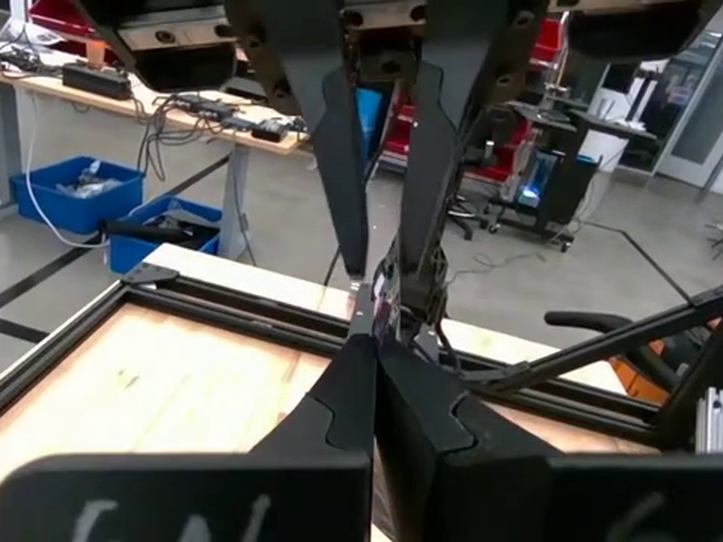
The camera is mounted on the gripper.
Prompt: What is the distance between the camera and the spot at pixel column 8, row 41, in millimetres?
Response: 2032 millimetres

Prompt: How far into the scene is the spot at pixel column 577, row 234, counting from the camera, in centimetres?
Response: 432.4 centimetres

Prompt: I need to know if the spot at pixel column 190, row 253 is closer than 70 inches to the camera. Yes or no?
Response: yes

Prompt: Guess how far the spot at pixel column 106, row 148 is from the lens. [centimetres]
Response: 322.0 centimetres

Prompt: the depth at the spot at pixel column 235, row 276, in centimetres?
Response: 75.4 centimetres

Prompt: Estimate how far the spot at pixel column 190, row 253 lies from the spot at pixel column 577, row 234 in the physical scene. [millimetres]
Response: 4143 millimetres

